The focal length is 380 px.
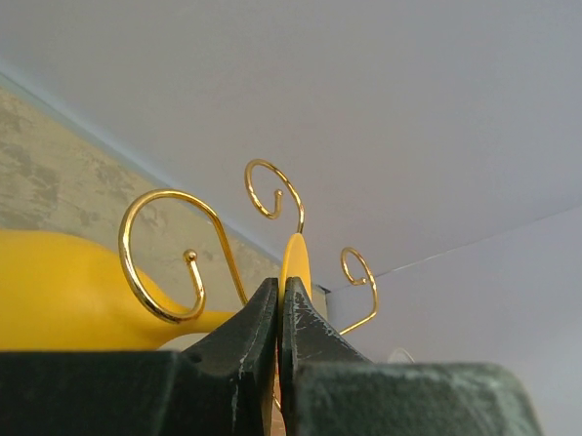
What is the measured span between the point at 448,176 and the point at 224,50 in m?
0.440

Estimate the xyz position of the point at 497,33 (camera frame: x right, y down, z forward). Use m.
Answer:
(0.264, -0.236, 0.473)

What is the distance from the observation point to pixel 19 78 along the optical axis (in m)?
0.501

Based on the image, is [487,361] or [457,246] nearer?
[487,361]

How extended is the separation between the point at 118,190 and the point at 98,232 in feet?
0.267

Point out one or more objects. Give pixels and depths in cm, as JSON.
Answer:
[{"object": "gold scroll", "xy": [167, 240], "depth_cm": 60.5}]

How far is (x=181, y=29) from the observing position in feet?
1.525

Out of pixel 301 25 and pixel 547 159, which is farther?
pixel 547 159

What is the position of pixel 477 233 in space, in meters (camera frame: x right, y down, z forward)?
(0.415, 0.035, 0.830)

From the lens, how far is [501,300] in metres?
0.763

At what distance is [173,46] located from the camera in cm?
48.1

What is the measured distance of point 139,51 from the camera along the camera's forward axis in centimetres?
48.4

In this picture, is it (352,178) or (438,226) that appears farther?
(438,226)

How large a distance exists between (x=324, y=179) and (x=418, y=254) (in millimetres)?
356

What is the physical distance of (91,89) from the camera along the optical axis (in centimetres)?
52.3

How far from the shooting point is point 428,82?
1.733 feet

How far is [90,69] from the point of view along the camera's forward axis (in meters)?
0.502

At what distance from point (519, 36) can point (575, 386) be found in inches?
22.83
